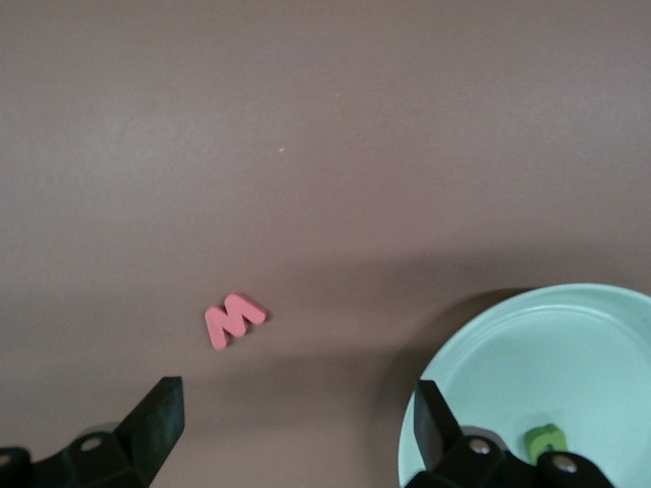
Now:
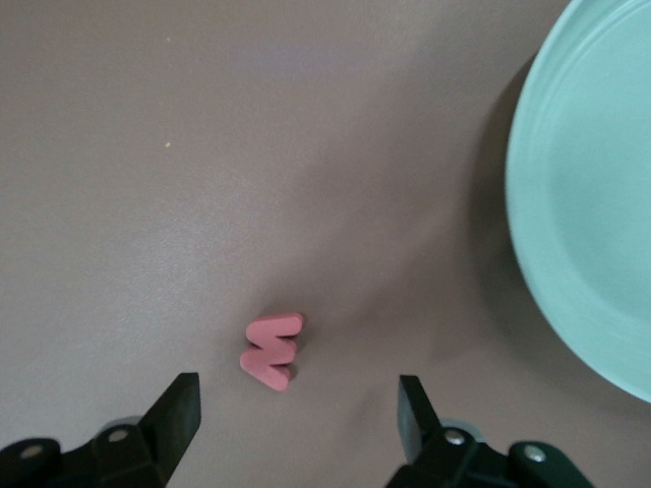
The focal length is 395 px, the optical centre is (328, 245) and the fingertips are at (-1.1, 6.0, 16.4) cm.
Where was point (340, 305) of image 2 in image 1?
[288, 330]
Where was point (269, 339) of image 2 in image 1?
[236, 312]
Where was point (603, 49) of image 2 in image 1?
[551, 318]
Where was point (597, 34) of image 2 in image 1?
[555, 308]
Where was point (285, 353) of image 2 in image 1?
[238, 328]
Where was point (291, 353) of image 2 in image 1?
[242, 331]
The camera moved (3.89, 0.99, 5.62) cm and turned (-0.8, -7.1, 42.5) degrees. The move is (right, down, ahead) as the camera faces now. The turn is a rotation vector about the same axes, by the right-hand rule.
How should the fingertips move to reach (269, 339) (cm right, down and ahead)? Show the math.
Match in image 1: (236, 312)
Lens distortion: small
Corrected for the turn = (236, 312) rotated by (0.8, 7.1, -42.5) degrees = (348, 333)
Disparity in x = 348 - 269 = 79 px
Pixels from centre = 348 - 328 = 20 px
Depth = (focal length · move right - pixels from centre · move ahead) / disparity = (395 · 3.89 - 20 · 5.62) / 79 = (1536.55 - 112.4) / 79 = 1424.15 / 79 = 18.0 cm
Right of the camera = (x - centre x) · depth / focal length = (269 - 328) · 18.0 / 395 = -2.7 cm
Down from the camera = (y - centre y) · depth / focal length = (339 - 245) · 18.0 / 395 = 4.3 cm
Offset = (right, down, depth) - fingertips = (-2.7, 4.3, 18.0) - (-1.1, 6.0, 16.4) = (-1.6, -1.7, 1.6) cm
Is that point where the fingertips would close? no
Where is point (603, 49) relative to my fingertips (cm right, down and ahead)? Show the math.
Match in image 1: (551, 318)
Lens distortion: small
Corrected for the turn = (551, 318) rotated by (0.8, 7.1, -42.5) degrees = (605, 116)
Disparity in y = 116 - 49 = 67 px
Pixels from centre = 116 - 245 = -129 px
Depth = (focal length · move down - pixels from centre · move ahead) / disparity = (395 · 0.99 - (-129) · 5.62) / 67 = (391.05 - (-724.98)) / 67 = 1116.03 / 67 = 16.7 cm
Right of the camera ≈ 11.8 cm
Down from the camera ≈ -8.4 cm
Offset = (right, down, depth) - fingertips = (11.8, -8.4, 16.7) - (-1.1, 6.0, 16.4) = (12.9, -14.4, 0.3) cm
Is that point where the fingertips would close? no
